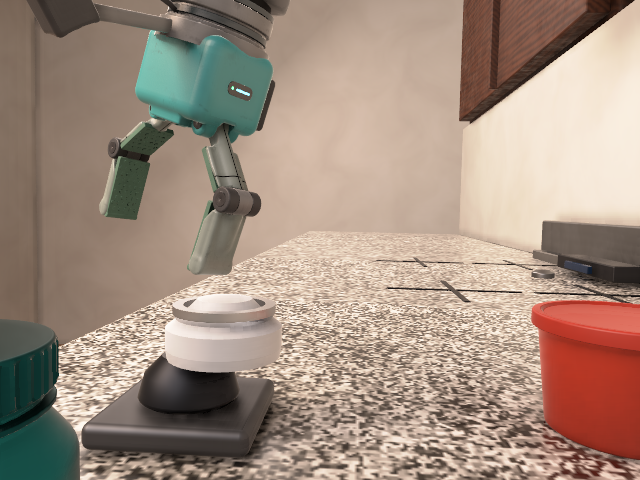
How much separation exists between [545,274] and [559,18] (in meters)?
0.809

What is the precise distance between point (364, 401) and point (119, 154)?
241 millimetres

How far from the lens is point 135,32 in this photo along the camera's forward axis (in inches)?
145.68

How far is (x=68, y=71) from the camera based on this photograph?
375.2 centimetres

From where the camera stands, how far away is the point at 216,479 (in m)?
0.247

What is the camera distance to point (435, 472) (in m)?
0.258

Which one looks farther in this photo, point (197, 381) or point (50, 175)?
point (50, 175)

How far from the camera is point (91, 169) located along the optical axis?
3.783 metres

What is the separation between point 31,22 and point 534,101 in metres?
3.599

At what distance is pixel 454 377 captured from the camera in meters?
0.407

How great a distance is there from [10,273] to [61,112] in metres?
1.207

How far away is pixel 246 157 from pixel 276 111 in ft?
1.276

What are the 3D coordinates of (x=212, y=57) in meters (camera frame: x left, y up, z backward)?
(0.060, 0.101, -0.287)

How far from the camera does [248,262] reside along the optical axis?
121.3cm

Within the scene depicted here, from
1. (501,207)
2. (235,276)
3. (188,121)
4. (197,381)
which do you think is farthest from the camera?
(501,207)

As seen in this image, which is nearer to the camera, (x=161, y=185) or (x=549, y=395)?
(x=549, y=395)

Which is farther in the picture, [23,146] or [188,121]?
[23,146]

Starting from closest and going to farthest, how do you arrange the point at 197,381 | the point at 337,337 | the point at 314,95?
the point at 197,381 < the point at 337,337 < the point at 314,95

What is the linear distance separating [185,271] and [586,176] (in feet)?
9.829

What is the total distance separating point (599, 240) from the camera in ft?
3.786

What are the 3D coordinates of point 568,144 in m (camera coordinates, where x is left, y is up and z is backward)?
(-0.691, 0.266, -1.437)

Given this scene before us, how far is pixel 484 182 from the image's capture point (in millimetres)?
2376

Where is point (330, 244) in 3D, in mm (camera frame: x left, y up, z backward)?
(-38, -16, -1883)
